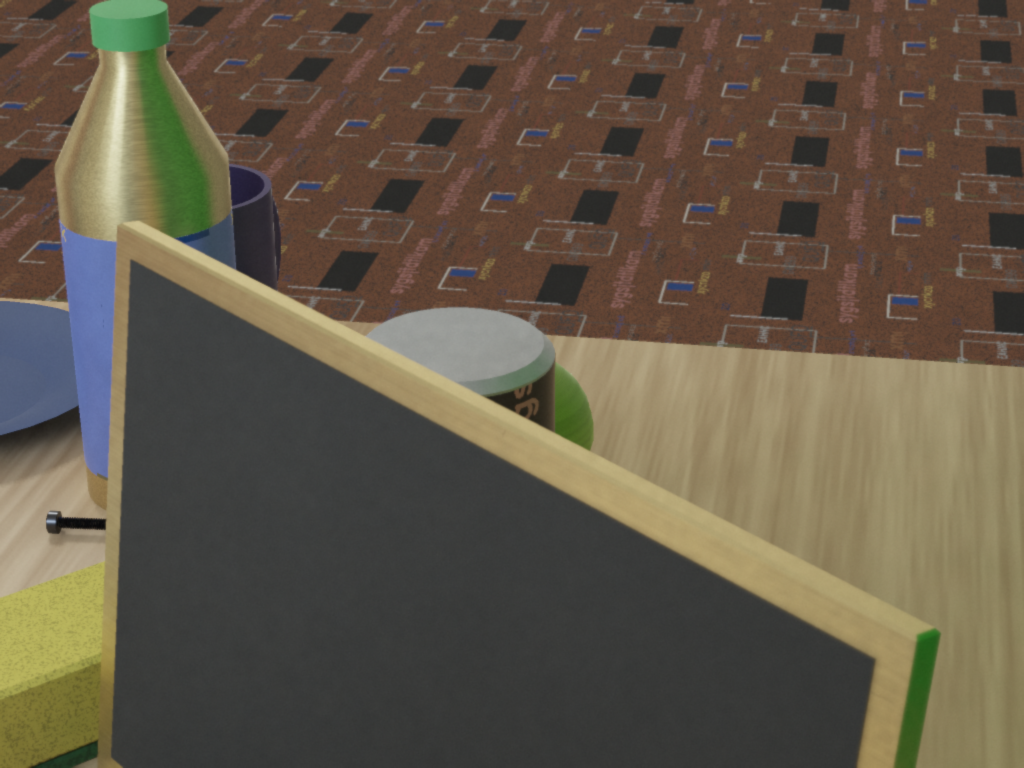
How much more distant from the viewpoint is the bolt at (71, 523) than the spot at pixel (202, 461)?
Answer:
0.8 feet.
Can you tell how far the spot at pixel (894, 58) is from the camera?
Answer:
14.8 feet.
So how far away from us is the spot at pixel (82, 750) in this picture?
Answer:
2.4 feet.
